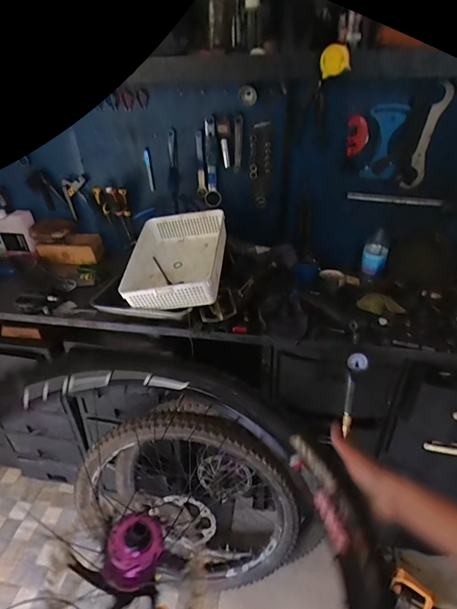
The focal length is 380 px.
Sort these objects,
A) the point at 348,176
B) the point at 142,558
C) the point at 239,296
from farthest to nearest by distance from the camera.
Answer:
the point at 348,176 > the point at 239,296 > the point at 142,558

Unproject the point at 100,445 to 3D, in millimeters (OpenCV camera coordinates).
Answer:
(-361, 398, 1065)

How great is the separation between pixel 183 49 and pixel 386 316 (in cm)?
82.0

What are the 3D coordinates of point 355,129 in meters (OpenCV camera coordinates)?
(0.356, -0.492, 1.061)

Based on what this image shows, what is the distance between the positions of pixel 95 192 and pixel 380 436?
116.4cm

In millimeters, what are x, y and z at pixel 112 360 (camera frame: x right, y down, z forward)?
(-363, 177, 1178)

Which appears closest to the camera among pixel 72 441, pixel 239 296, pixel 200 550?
pixel 239 296

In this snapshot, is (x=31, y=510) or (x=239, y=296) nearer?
(x=239, y=296)

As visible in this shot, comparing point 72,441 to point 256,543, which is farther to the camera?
point 72,441

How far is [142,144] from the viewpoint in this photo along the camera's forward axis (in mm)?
1186

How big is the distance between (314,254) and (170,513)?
883 millimetres

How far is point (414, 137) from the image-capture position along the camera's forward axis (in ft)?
3.433

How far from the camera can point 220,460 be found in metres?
1.219

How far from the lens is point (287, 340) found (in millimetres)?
968

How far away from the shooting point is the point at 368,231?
1.169 m

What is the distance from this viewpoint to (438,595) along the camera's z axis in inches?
46.55

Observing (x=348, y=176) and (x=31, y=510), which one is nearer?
(x=348, y=176)

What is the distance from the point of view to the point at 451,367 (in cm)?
93.5

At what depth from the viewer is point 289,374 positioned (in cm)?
103.7

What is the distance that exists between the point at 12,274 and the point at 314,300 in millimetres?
985

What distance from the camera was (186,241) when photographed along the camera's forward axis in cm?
117.3

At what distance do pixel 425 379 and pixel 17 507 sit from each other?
1.547m

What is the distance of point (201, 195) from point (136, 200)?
0.245m
